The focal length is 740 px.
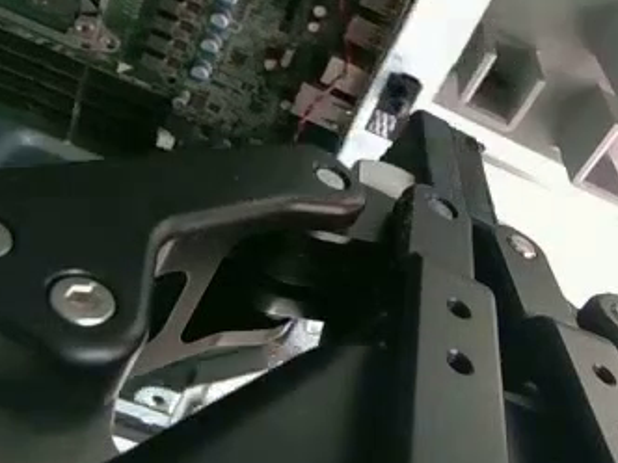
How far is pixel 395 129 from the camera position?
0.20m

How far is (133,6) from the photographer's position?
0.35 m

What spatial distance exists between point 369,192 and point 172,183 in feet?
0.13

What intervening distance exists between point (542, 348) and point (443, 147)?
0.209ft

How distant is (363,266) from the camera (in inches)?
4.40

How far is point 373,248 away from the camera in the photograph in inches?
4.37

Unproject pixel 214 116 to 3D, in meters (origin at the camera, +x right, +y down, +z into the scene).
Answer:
(-0.047, -0.059, 0.378)

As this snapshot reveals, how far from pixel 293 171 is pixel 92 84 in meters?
0.29

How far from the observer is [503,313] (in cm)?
11.0

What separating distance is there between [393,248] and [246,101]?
27.4 cm

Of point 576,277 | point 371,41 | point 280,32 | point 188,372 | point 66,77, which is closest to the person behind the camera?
point 188,372

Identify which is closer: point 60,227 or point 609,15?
point 60,227

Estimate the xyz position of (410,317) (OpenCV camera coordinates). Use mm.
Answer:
(12, 10, 87)

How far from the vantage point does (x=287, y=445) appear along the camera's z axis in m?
0.07

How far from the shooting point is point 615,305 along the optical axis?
0.12 metres

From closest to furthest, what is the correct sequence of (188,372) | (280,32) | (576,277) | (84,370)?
(84,370) < (188,372) < (280,32) < (576,277)

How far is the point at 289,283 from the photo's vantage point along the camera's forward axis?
111 millimetres

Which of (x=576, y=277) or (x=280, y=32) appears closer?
(x=280, y=32)

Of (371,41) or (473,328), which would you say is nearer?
(473,328)

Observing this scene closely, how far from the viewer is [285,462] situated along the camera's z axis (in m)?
0.07

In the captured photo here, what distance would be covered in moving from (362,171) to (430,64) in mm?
70

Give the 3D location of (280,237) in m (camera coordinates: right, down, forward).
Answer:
(-0.004, 0.001, 0.108)
